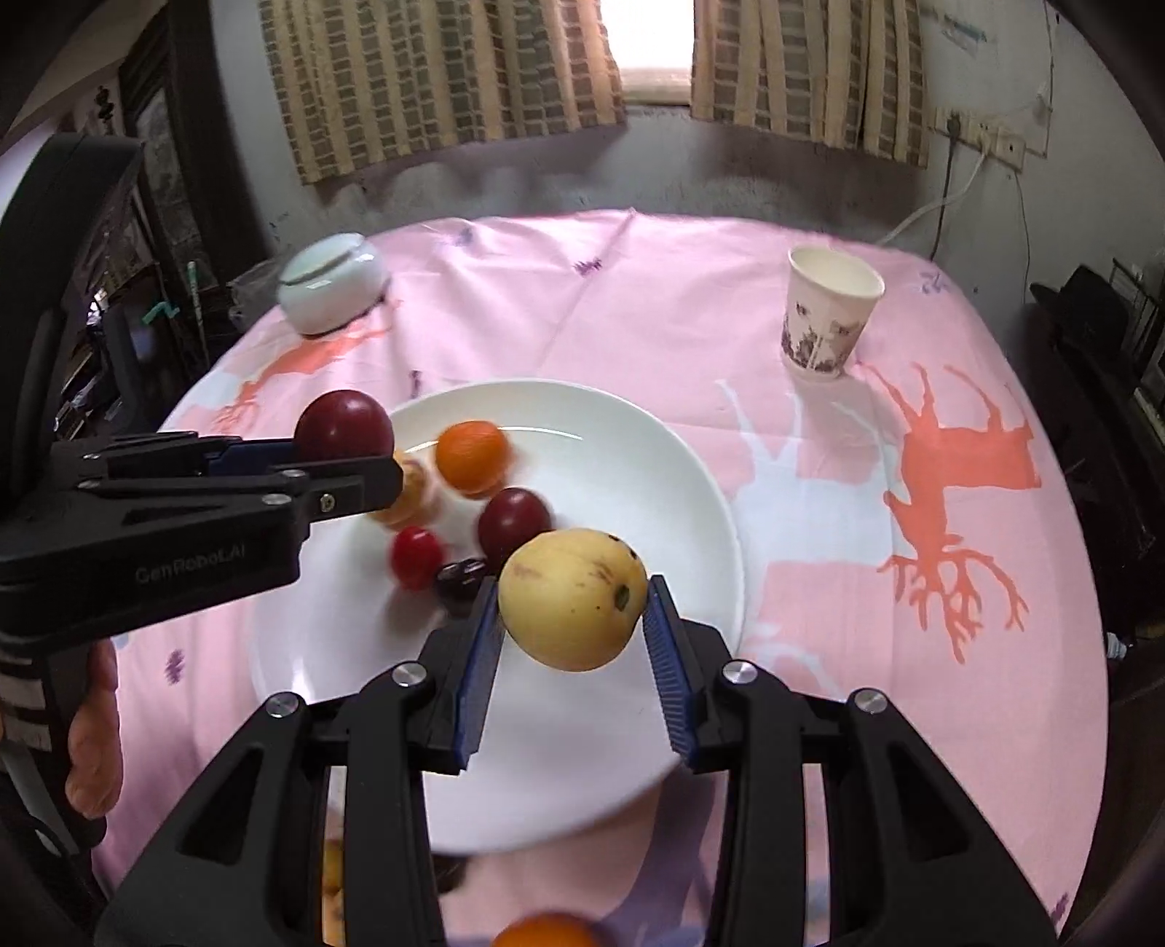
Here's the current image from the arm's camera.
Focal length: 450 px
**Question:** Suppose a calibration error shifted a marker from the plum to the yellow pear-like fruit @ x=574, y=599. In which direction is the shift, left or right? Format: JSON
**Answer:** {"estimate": "right"}

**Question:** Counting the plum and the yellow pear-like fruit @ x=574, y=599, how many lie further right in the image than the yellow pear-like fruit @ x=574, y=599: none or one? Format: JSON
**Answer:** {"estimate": "none"}

